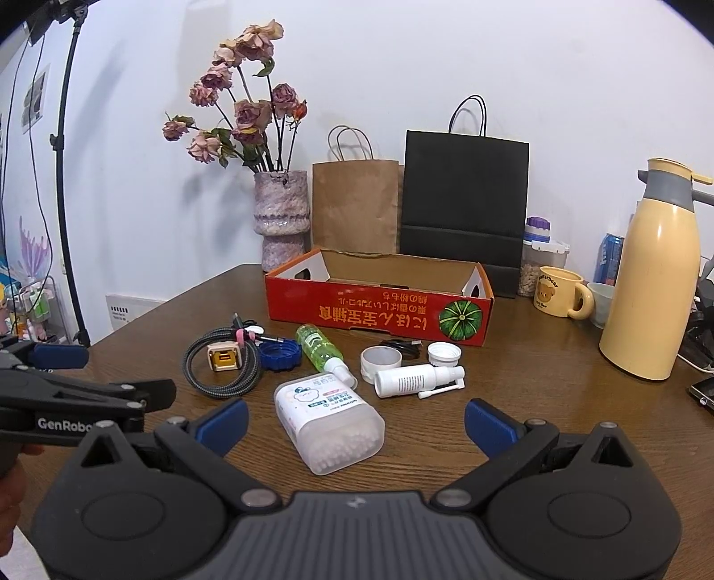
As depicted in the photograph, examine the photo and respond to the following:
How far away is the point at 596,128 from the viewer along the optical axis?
1.797ft

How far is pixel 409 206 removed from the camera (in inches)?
25.33

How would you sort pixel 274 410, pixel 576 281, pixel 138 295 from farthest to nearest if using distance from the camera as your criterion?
pixel 138 295 → pixel 576 281 → pixel 274 410

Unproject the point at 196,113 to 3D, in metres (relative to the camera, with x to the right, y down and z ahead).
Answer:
(-0.482, -0.620, 0.757)

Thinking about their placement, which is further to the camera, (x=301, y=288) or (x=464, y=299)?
(x=301, y=288)

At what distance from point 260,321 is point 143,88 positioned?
1.02 metres

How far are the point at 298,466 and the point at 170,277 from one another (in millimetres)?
998

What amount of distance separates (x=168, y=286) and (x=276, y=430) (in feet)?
3.15

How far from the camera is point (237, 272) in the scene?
0.79 meters

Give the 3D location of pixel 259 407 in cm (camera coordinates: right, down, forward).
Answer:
(-10.0, 8.6, 31.6)

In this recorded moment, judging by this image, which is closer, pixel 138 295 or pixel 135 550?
pixel 135 550

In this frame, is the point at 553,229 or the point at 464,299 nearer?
the point at 464,299

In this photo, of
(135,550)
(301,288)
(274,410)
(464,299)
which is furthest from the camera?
(301,288)

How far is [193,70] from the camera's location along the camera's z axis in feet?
2.29

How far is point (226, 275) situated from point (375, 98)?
0.57m

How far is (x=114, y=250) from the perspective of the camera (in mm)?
1025

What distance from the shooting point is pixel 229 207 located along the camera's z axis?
0.85m

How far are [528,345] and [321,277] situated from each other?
420 mm

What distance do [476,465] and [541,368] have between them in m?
0.21

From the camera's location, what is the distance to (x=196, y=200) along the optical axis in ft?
2.85

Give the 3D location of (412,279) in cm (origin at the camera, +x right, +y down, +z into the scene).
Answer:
(11.0, -8.7, 66.6)

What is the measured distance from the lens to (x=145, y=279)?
1032 millimetres

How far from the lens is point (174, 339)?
0.45m
